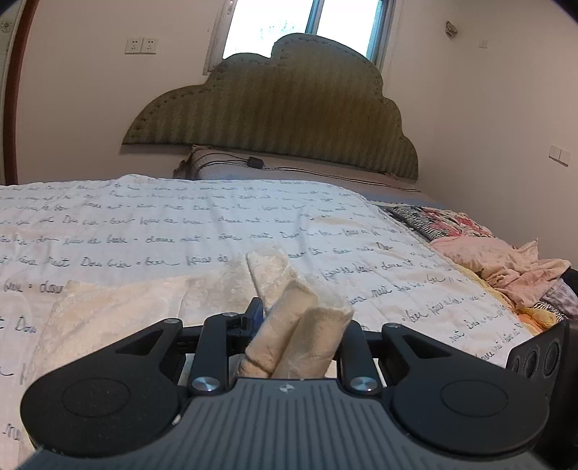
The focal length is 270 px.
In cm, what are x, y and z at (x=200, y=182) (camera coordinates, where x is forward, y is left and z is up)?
(69.3, 23.1, 16.6)

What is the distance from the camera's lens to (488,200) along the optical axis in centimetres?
144.1

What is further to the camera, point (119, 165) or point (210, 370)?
point (119, 165)

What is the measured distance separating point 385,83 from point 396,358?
1.966 meters

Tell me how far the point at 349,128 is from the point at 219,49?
92.9cm

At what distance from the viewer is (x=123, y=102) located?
1.045 metres

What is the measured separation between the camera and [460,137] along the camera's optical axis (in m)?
1.610

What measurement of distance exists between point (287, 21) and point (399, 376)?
1.743 m

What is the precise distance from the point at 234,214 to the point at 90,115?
3.832ft

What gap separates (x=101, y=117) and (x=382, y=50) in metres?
1.780

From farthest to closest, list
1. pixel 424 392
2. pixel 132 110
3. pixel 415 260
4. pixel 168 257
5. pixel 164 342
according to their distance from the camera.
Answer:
pixel 132 110, pixel 415 260, pixel 168 257, pixel 164 342, pixel 424 392

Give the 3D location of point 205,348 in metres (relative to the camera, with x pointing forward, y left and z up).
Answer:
(0.076, 0.025, -0.032)

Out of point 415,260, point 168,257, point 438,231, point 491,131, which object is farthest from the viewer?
point 491,131

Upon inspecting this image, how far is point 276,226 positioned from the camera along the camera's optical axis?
21.09 inches

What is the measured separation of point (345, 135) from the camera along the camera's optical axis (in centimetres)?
159.0

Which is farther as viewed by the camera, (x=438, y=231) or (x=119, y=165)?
(x=119, y=165)

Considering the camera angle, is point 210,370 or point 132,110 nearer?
point 210,370

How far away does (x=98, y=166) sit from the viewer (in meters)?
1.144

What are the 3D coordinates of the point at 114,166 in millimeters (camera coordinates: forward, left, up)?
(1184, 908, 410)

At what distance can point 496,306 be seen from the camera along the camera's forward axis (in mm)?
443

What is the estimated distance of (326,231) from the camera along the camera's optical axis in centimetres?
55.7

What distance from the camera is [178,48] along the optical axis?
1.026m

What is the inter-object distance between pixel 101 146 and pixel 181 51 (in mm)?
642
